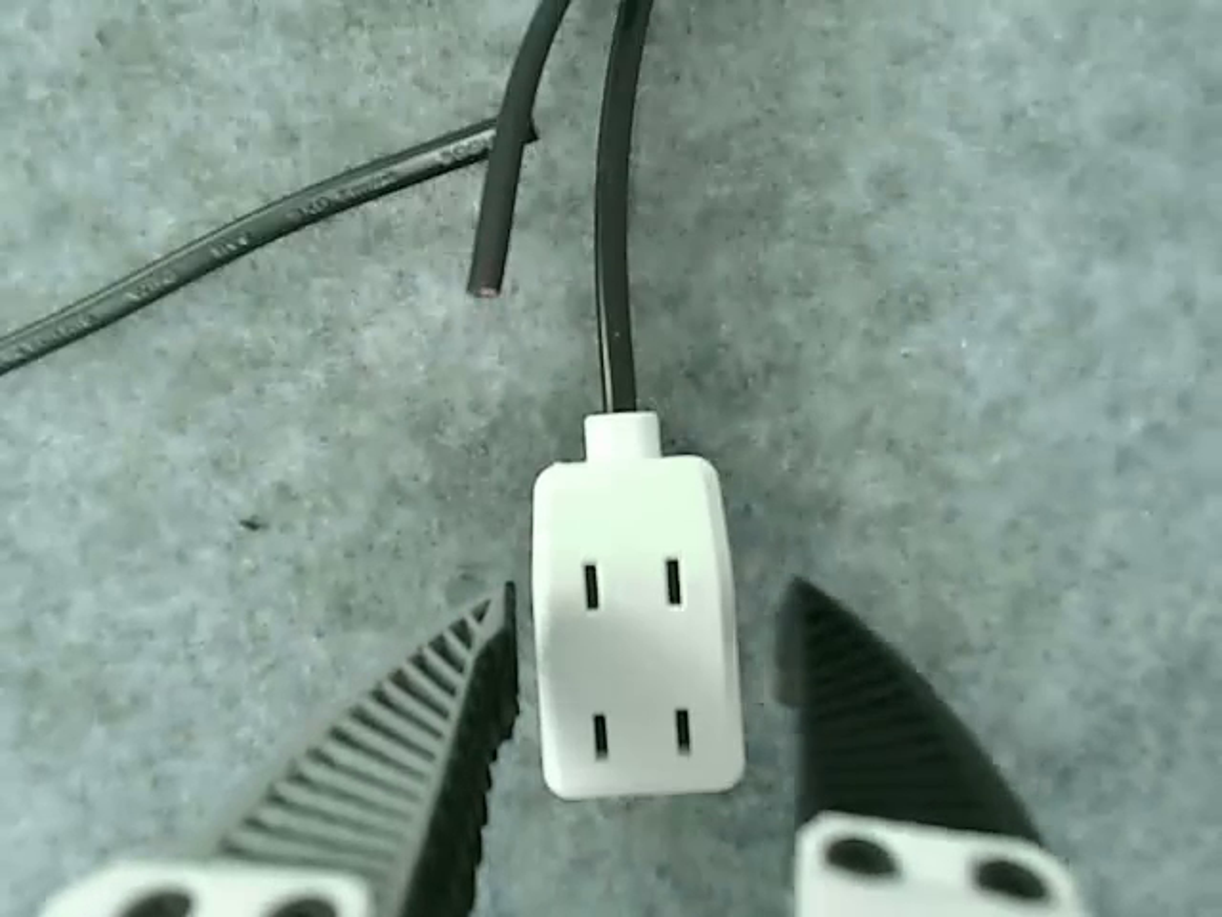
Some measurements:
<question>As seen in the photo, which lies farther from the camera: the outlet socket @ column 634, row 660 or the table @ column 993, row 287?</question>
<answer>table</answer>
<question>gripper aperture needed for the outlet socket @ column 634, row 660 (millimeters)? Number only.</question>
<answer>30</answer>
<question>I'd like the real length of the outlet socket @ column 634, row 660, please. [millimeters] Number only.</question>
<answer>57</answer>
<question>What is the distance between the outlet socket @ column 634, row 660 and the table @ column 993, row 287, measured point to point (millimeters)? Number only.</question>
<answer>91</answer>
